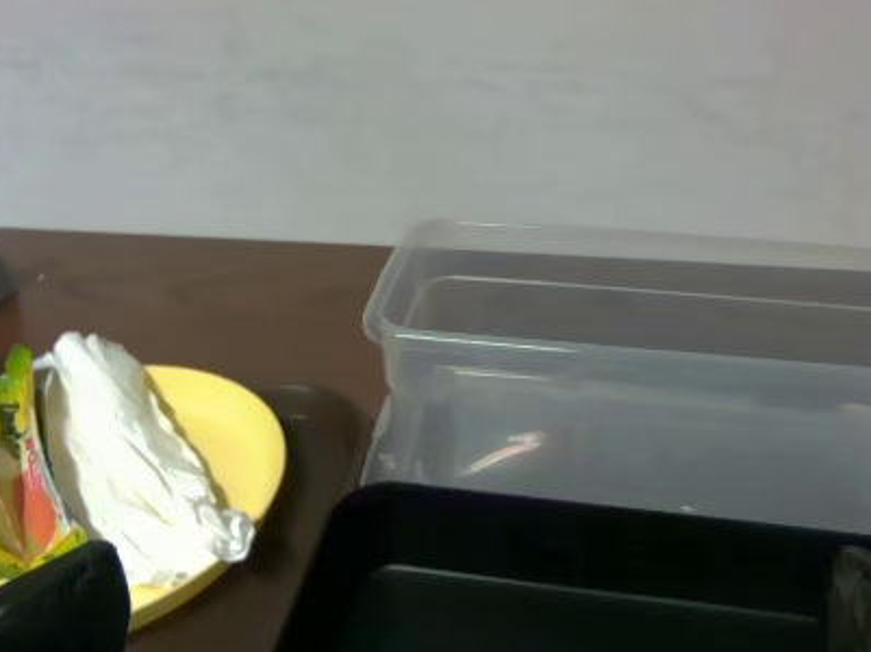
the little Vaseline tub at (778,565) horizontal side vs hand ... Little Vaseline tub not visible
left/right shift for the tub at (711,374) (centimeters; positive means left) ... -10
tool tip to the black tray at (602,616) (centimeters) ... 22
